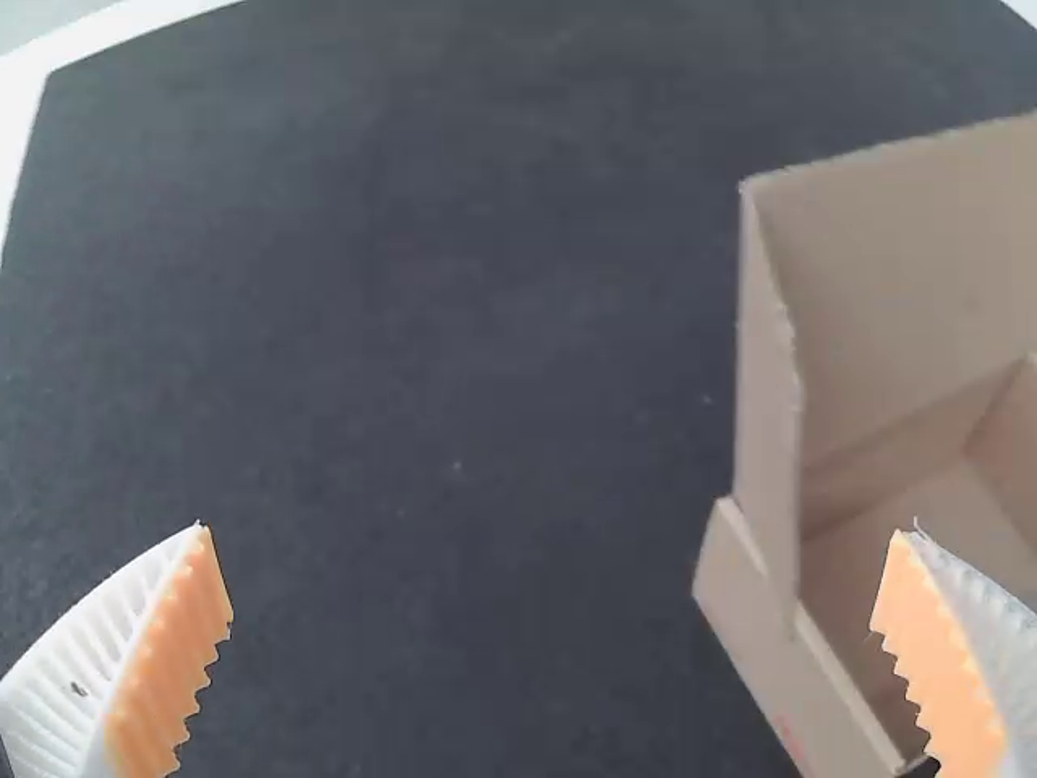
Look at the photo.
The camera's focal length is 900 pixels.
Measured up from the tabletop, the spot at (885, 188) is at twenty centimetres.
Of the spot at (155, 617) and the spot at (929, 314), the spot at (155, 617) is higher.
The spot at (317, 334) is zero centimetres above the tabletop.
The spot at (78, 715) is twenty-eight centimetres above the tabletop.
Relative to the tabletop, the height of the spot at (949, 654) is twenty-six centimetres.
